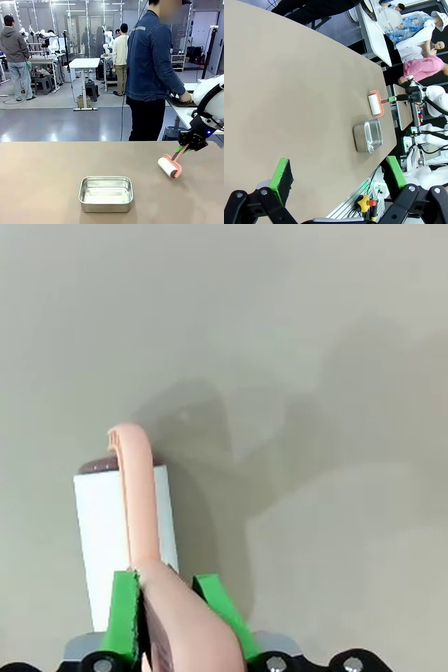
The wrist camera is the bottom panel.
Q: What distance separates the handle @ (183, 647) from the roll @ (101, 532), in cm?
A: Roughly 10.9cm.
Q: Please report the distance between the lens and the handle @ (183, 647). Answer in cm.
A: 11.1cm from the camera.
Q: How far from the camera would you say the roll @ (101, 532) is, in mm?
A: It's roughly 211mm from the lens.
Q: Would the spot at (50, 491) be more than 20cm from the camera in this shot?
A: yes
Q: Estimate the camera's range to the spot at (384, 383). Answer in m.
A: The depth is 0.214m.
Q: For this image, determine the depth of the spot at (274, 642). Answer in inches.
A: 4.6in or so.
